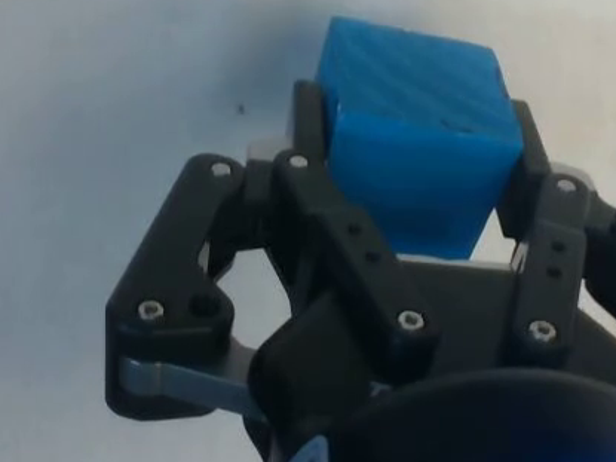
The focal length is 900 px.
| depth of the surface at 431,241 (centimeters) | 21 |
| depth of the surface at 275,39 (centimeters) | 31 |
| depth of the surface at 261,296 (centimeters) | 38 |
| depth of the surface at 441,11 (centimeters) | 30 |
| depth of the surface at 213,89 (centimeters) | 32 |
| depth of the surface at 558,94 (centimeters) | 32 |
